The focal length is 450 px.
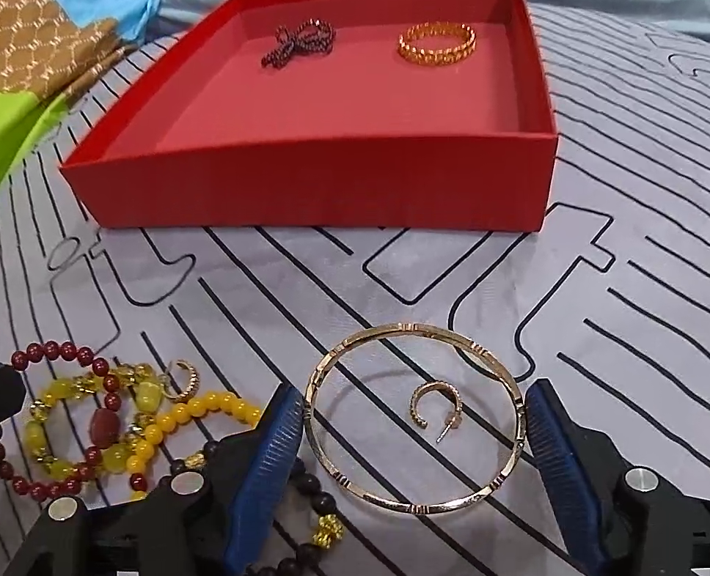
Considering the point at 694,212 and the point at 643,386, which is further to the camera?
the point at 694,212

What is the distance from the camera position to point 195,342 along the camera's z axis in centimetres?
18.3

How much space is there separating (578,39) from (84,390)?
0.396 meters

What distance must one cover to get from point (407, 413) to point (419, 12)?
31.6 cm

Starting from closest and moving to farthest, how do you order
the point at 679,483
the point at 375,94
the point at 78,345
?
the point at 679,483
the point at 78,345
the point at 375,94

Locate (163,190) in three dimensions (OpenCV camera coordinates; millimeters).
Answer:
(-93, -45, 200)

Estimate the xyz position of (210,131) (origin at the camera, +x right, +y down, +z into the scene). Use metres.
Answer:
(-0.097, -0.101, 0.275)

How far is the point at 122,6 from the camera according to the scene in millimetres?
447

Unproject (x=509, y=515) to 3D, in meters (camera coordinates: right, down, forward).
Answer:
(0.046, 0.072, 0.123)

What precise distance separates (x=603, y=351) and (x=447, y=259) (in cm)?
7.3

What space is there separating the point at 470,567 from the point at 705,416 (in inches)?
3.86

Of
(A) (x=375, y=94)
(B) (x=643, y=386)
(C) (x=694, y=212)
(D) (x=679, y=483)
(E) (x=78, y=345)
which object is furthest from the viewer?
(A) (x=375, y=94)

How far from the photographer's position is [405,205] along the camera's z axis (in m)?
0.182

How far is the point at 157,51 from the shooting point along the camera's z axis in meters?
0.411

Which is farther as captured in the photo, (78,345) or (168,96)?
(168,96)

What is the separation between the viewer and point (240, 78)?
31.5cm

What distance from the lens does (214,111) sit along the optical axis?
29.1 centimetres

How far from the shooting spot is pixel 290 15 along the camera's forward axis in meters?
0.338

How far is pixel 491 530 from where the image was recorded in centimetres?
12.2

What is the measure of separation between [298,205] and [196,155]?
5.0 centimetres

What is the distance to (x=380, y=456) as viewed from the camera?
14.3 centimetres

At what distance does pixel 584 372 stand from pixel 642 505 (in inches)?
3.45

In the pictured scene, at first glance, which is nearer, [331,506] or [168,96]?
[331,506]
